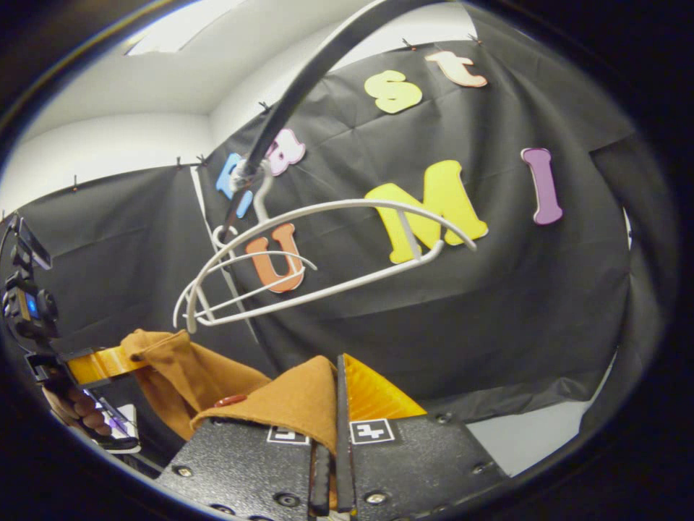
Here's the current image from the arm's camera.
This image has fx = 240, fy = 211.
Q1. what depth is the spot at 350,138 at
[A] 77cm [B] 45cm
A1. [A]

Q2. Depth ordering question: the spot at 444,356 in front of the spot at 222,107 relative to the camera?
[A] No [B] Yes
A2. [B]

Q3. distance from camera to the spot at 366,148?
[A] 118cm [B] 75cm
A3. [B]

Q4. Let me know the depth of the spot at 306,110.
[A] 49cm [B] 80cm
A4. [B]

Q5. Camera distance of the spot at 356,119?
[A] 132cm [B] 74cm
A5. [B]

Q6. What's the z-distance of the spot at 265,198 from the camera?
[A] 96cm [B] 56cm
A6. [A]

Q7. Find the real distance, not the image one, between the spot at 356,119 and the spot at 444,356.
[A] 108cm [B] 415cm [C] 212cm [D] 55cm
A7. [A]

